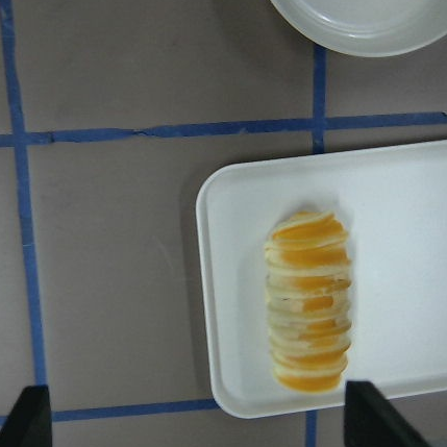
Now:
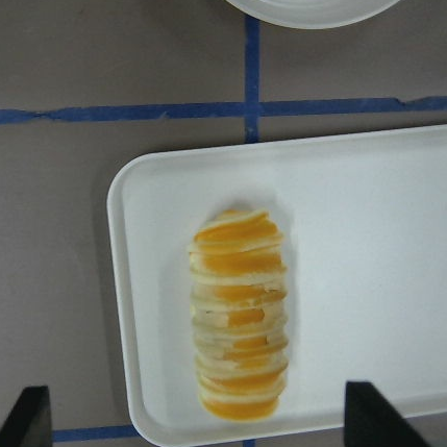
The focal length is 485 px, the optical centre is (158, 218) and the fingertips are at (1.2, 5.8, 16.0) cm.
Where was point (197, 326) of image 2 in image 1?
[273, 311]
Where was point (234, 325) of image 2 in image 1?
[308, 310]
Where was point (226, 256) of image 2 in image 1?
[302, 252]
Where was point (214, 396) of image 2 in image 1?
[288, 371]
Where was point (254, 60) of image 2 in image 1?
[321, 82]
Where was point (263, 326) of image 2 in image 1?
[332, 311]
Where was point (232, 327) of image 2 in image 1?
[307, 312]
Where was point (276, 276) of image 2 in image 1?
[343, 268]
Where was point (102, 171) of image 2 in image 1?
[190, 180]
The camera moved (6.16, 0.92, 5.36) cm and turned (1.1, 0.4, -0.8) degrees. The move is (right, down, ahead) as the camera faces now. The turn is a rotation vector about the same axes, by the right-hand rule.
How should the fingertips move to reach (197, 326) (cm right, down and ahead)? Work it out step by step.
Same point in image 1: (273, 311)
Lens distortion: small
With the camera's turn undone = (273, 311) rotated by (-1.1, -0.4, 0.8) degrees = (268, 322)
Shift in x = 268 - 197 = 71 px
Pixels from centre = 268 - 158 = 110 px
Depth = (focal length × move right - pixels from centre × move ahead) / shift = (485 × 6.16 - 110 × 5.36) / 71 = (2987.6 - 589.6) / 71 = 2398 / 71 = 33.8 cm
Right of the camera = (x - centre x) × depth / focal length = (197 - 158) × 33.8 / 485 = 2.7 cm
Down from the camera = (y - centre y) × depth / focal length = (326 - 218) × 33.8 / 485 = 7.5 cm
From the fingertips = (right, down, depth) - fingertips = (2.7, 7.5, 33.8) - (1.2, 5.8, 16.0) = (1.5, 1.7, 17.8) cm
Between the fingers? no
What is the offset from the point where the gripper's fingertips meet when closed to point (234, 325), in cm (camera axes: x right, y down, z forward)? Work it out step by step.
Same point in image 1: (308, 310)
Lens distortion: small
With the camera's turn undone = (308, 310) rotated by (-1.1, -0.4, 0.8) degrees = (304, 322)
Shift in x = 304 - 234 = 70 px
Pixels from centre = 304 - 158 = 146 px
Depth = (focal length × move right - pixels from centre × move ahead) / shift = (485 × 6.16 - 146 × 5.36) / 70 = (2987.6 - 782.56) / 70 = 2205.04 / 70 = 31.5 cm
Right of the camera = (x - centre x) × depth / focal length = (234 - 158) × 31.5 / 485 = 4.9 cm
Down from the camera = (y - centre y) × depth / focal length = (325 - 218) × 31.5 / 485 = 6.9 cm
From the fingertips = (right, down, depth) - fingertips = (4.9, 6.9, 31.5) - (1.2, 5.8, 16.0) = (3.7, 1.1, 15.5) cm
Between the fingers? no
